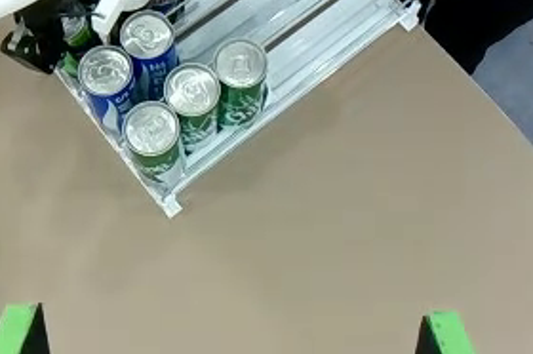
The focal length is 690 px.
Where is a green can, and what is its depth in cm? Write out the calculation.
Position in the image: (151, 126)
Edge pixels: (126, 146), (179, 140)
Size in pixels = √((179 − 126)² + (146 − 140)²) = 53 px
Real size ≈ 4.8 cm
Distance = focal length × real size / size in pixels = 690 × 4.8 / 53 = 62.5 cm
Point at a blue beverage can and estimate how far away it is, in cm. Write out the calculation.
Position in the image: (103, 71)
Edge pixels: (89, 100), (134, 78)
Size in pixels = √((134 − 89)² + (100 − 78)²) = 50 px
Real size ≈ 4.7 cm
Distance = focal length × real size / size in pixels = 690 × 4.7 / 50 = 64.9 cm
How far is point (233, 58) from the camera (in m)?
0.638
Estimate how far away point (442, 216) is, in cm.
73.1
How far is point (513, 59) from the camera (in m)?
1.780
